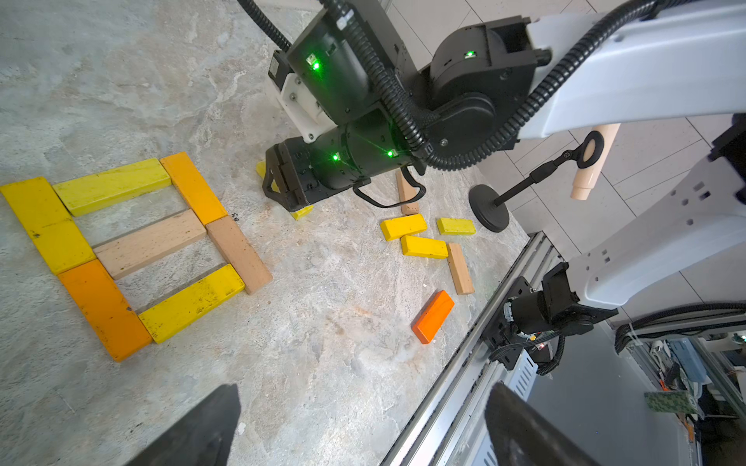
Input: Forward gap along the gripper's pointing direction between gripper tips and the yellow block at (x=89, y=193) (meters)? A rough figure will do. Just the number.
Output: 0.18
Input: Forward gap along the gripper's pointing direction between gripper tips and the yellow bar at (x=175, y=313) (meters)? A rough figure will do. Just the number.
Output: 0.13
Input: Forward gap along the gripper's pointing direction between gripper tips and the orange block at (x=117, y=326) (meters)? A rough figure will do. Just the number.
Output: 0.11
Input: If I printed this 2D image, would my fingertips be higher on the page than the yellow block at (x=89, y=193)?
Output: no
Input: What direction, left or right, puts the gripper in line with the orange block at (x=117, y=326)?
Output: left
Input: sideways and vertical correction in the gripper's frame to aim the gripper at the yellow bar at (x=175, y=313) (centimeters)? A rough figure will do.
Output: 18 left and 8 down
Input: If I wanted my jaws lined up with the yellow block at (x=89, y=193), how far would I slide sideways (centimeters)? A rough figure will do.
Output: 26 left
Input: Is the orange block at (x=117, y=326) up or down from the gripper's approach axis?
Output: down
